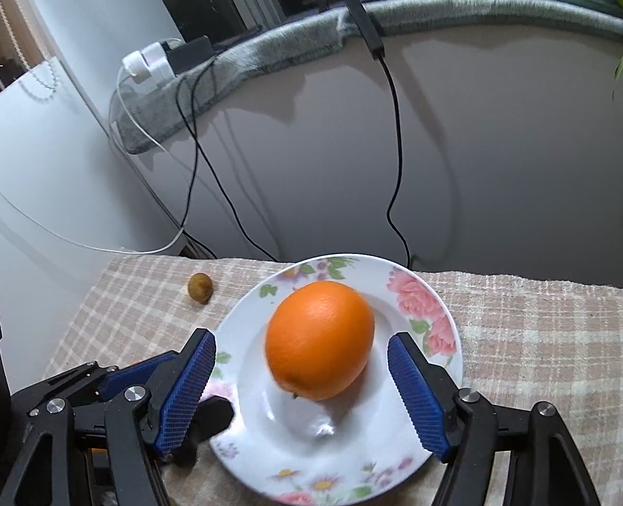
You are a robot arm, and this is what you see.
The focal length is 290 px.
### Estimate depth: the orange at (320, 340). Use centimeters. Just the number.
15.0

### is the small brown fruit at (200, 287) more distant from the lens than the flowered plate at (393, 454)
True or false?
true

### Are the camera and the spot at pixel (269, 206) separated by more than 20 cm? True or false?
true

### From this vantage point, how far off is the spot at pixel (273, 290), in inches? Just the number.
9.3

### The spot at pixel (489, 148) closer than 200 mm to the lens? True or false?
false

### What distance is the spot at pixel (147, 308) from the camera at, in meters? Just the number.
0.323

